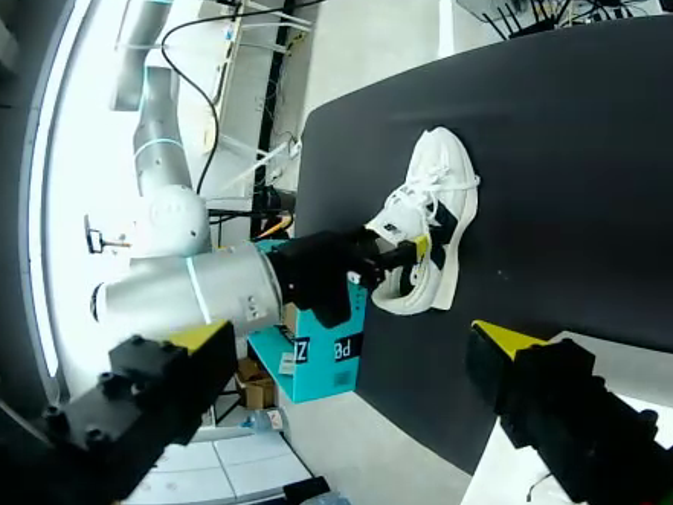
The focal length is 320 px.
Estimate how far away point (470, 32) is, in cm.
125.8
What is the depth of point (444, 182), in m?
0.446
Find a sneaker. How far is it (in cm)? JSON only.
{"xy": [434, 206], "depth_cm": 44.3}
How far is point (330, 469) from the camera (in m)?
2.102
